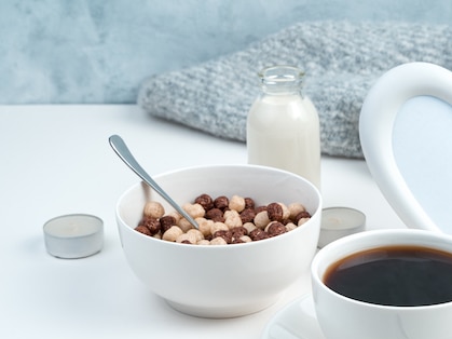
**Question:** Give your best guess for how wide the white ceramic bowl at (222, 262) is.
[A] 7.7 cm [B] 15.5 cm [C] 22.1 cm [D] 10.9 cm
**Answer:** [D] 10.9 cm

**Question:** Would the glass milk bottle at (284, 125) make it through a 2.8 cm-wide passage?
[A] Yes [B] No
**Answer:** [B] No

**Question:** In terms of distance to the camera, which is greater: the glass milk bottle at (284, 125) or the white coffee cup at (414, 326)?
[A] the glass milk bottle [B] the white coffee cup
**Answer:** [A] the glass milk bottle

